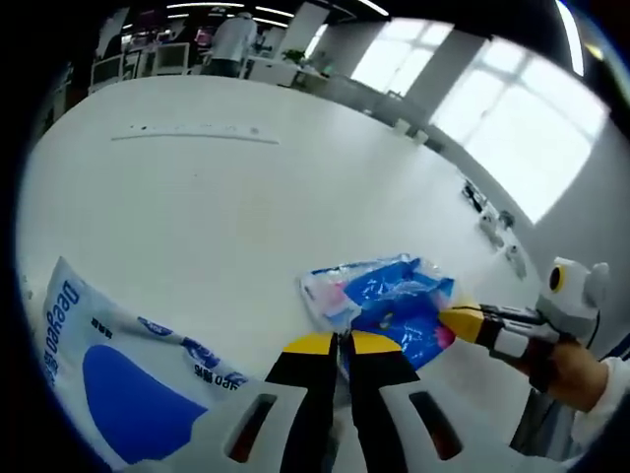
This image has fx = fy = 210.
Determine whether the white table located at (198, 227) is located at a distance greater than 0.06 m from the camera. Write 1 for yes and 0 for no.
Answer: 1
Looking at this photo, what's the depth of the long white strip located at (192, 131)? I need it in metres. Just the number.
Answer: 0.23
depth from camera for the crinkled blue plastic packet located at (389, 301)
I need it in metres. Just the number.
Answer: 0.14
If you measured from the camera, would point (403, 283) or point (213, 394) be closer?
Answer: point (213, 394)
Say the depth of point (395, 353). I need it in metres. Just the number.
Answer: 0.08
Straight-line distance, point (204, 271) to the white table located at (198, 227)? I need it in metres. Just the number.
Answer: 0.04
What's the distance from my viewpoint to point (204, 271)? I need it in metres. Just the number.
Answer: 0.13
